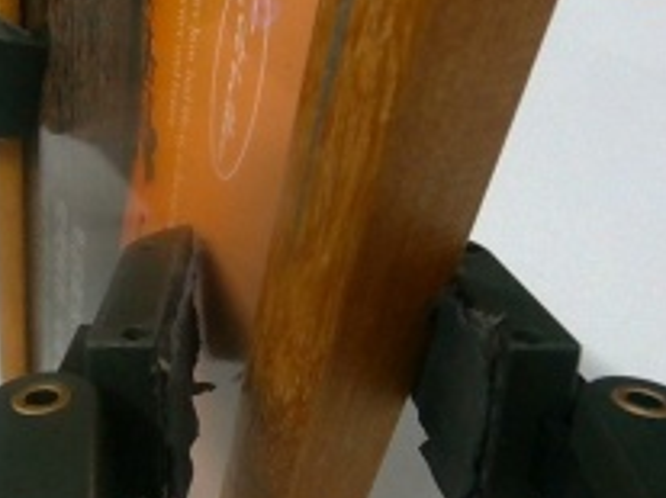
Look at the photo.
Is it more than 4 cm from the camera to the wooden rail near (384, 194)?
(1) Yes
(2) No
(1) Yes
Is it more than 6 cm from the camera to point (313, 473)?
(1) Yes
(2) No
(1) Yes
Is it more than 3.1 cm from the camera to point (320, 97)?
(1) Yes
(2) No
(1) Yes
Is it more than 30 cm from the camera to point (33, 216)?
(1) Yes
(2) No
(2) No
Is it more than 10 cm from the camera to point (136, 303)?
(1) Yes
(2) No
(2) No
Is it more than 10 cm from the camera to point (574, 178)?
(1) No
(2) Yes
(2) Yes
